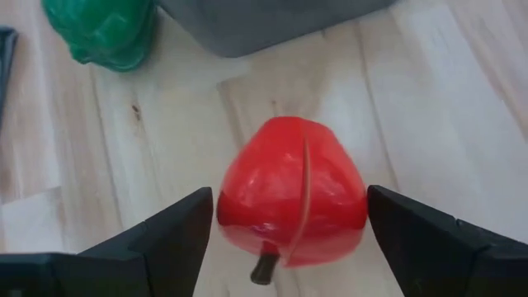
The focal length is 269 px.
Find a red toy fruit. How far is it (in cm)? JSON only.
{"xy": [288, 194], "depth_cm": 8.7}
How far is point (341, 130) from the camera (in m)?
0.139
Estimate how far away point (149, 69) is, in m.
0.163
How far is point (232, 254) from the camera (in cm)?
13.9
